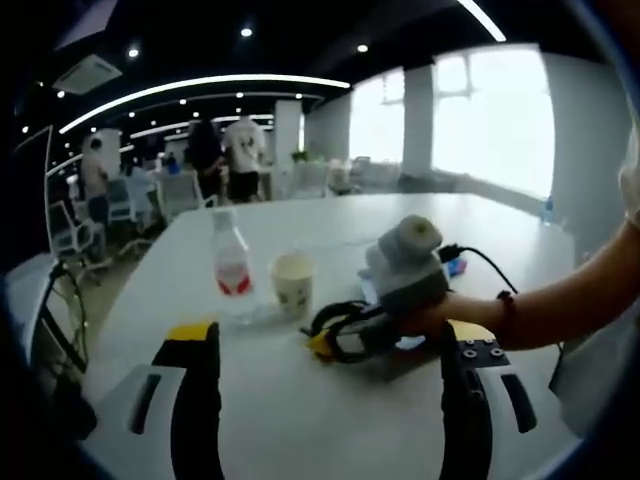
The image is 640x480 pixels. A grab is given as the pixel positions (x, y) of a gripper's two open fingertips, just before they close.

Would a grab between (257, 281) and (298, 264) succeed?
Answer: No

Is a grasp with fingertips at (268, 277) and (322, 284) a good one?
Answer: Yes

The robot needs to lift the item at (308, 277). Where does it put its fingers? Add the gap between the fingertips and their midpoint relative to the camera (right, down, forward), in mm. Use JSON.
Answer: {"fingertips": [[267, 282], [319, 282]], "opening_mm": 80, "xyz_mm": [-53, 73, 316]}

